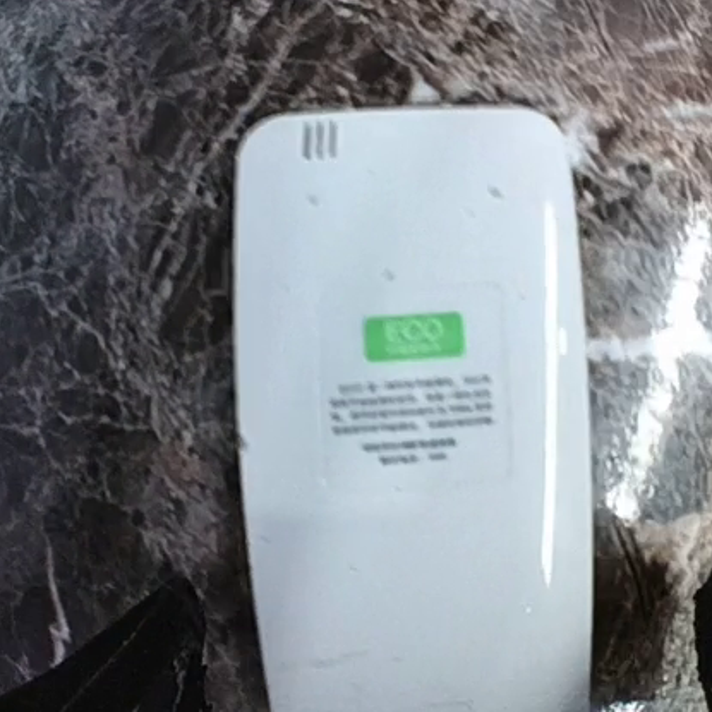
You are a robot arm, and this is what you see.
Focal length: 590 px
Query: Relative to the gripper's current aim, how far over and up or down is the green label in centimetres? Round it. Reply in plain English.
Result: Getting the TCP in line with the green label takes 1 centimetre to the left and 5 centimetres up.
